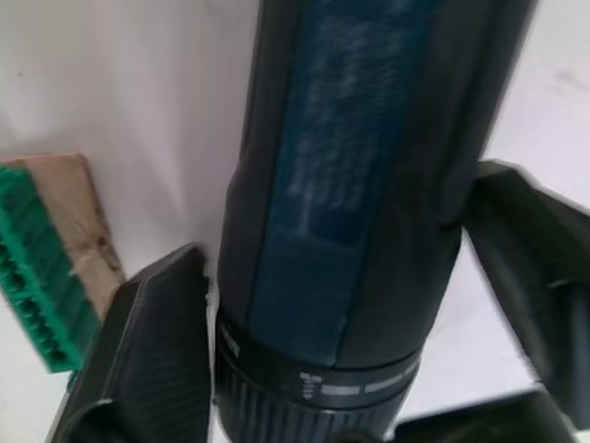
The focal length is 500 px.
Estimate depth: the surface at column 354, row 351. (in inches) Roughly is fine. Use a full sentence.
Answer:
The distance from the camera to the surface at column 354, row 351 is 3 inches.
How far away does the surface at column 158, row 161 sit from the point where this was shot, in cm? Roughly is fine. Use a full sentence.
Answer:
The camera is separated from the surface at column 158, row 161 by 10 centimetres.
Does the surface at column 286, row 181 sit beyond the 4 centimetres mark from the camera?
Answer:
yes
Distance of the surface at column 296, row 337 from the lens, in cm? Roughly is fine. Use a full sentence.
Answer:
The camera is separated from the surface at column 296, row 337 by 8 centimetres.
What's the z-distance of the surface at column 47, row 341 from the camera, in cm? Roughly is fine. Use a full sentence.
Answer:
The camera is separated from the surface at column 47, row 341 by 10 centimetres.
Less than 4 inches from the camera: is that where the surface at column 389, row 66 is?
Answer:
yes
